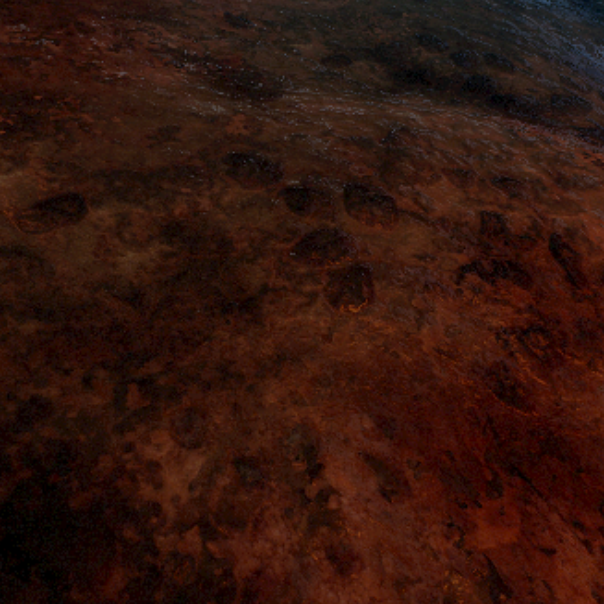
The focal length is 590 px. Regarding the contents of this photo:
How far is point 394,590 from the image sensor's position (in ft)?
4.18

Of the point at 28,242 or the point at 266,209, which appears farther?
the point at 266,209

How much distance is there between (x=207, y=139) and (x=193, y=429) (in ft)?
3.89

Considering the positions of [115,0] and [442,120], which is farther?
[115,0]

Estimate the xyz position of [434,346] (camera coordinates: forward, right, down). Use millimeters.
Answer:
(1835, 372, 124)

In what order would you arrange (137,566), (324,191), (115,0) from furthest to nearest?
1. (115,0)
2. (324,191)
3. (137,566)

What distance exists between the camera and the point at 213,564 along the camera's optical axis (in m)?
1.18

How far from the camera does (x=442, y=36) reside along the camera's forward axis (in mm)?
3805

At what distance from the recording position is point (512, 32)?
4.25 metres

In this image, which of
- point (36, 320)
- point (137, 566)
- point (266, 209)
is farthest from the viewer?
point (266, 209)

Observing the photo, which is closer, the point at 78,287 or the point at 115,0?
the point at 78,287

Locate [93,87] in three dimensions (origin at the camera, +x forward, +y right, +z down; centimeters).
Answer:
(222, -84, -86)

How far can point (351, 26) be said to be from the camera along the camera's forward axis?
12.2 feet

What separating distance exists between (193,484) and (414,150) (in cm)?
173

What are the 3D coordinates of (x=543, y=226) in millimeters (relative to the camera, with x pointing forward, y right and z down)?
(2381, 877, -292)

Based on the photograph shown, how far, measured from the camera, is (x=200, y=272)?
172cm

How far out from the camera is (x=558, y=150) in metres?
2.94

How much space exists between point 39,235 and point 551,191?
2.04 metres

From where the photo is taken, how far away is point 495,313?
201cm

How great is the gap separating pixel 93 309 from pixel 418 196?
1.28 m

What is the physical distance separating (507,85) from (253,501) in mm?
3157

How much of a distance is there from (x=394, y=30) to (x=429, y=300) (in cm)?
246

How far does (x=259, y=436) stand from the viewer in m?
1.40
